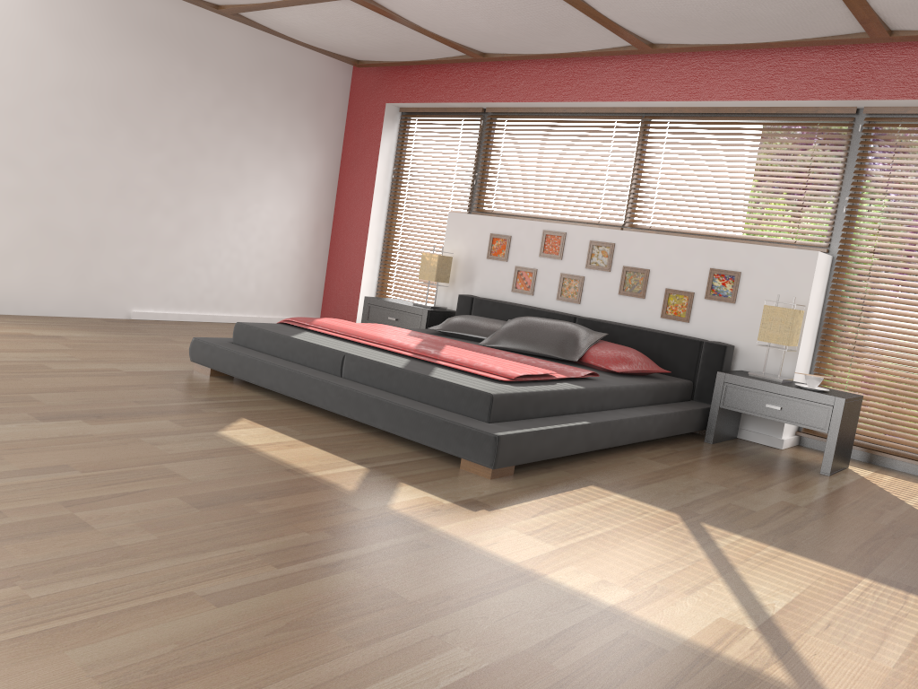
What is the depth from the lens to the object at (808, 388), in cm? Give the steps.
Edges: (794, 384), (829, 391)
Actual size parallel to the image plane: about 19.9 cm
Apparent size = sqrt((829 - 794)^2 + (391 - 384)^2) = 36 px
Focal length: about 800 px
Distance = focal length * actual size / apparent size = 800 * 19.9 / 36 = 442.2 cm
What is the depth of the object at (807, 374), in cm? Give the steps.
Edges: (793, 376), (825, 375)
Actual size parallel to the image plane: about 17.4 cm
Apparent size = sqrt((825 - 793)^2 + (376 - 375)^2) = 32 px
Distance = focal length * actual size / apparent size = 800 * 17.4 / 32 = 435.0 cm
